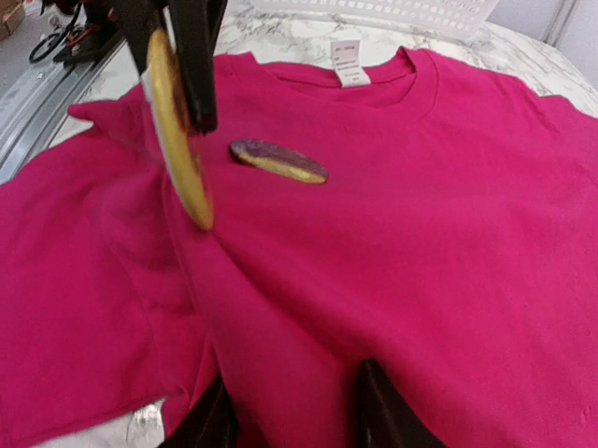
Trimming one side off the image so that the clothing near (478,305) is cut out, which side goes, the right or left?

right

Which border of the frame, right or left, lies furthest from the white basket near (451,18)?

left

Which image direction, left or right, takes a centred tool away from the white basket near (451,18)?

left

